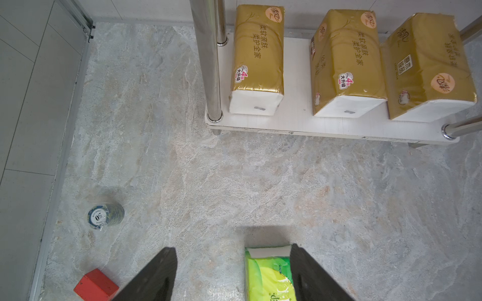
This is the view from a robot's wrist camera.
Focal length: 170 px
To put the stowed gold pack @ (256, 79) where the gold wrapper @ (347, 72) is, should it go right or left in the photo?
Answer: right
Please say whether the gold wrapper appears left or right of the green pack @ (268, 268) in the photo.
Answer: right
gripper goes 20 centimeters forward, fingertips past the green pack @ (268, 268)? Write 1 for yes and 0 for no.
Answer: 1
